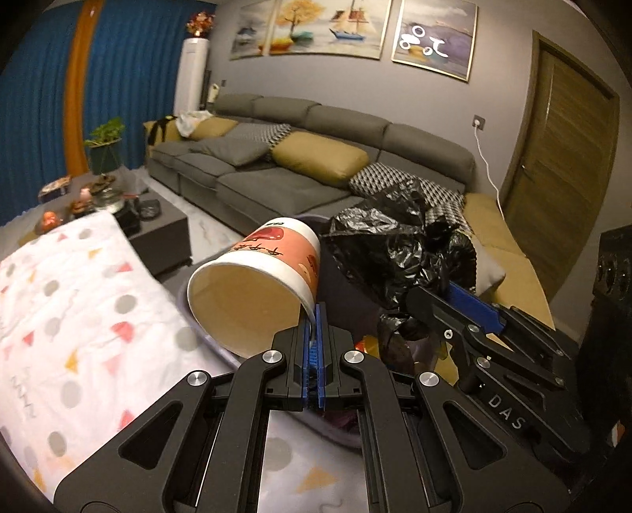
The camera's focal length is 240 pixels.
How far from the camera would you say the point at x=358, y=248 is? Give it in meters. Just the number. 0.161
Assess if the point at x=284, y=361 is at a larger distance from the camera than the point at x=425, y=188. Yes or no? No
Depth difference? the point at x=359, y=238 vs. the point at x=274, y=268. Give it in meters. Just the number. 0.057
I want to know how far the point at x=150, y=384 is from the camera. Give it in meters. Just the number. 0.150
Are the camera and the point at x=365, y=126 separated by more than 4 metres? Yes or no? No
